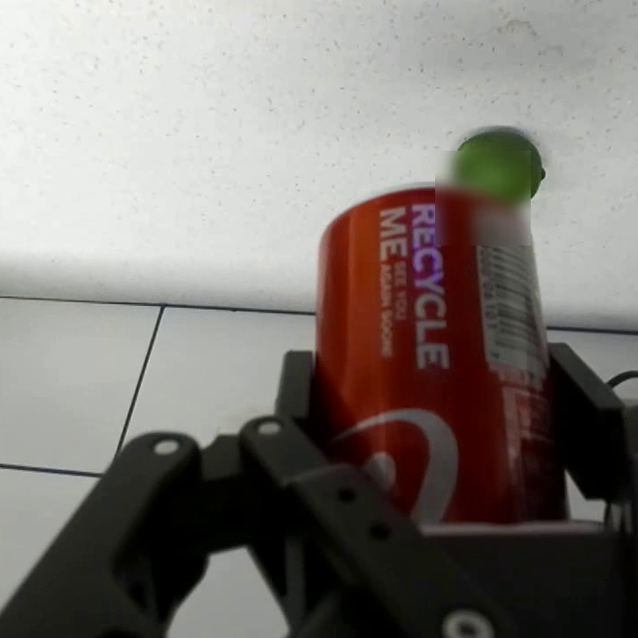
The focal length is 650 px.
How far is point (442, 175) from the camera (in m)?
0.535
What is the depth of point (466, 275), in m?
0.143
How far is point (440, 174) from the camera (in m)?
0.534
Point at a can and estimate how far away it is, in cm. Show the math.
Position in the image: (431, 346)
Opposite edges: (315, 366), (546, 347)
Size in pixels = √((546 − 315)² + (366 − 347)²) = 232 px
True size ≈ 5.2 cm
Distance = focal length × true size / size in pixels = 650 × 5.2 / 232 = 14.6 cm
